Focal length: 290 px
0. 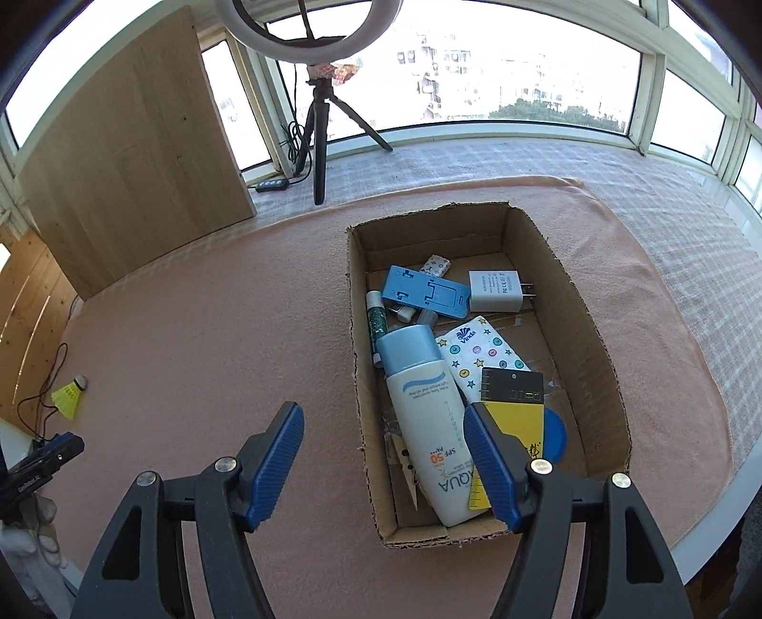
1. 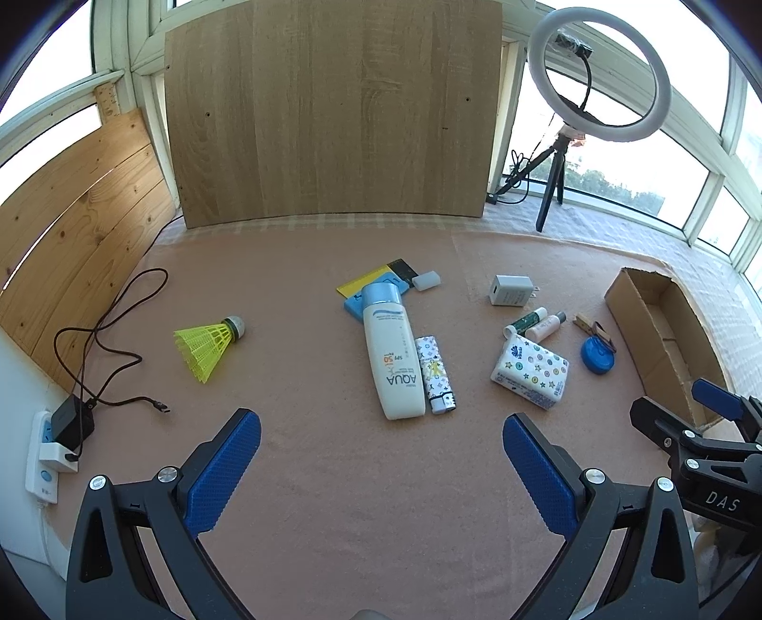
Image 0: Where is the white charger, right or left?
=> right
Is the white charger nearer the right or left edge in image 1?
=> right
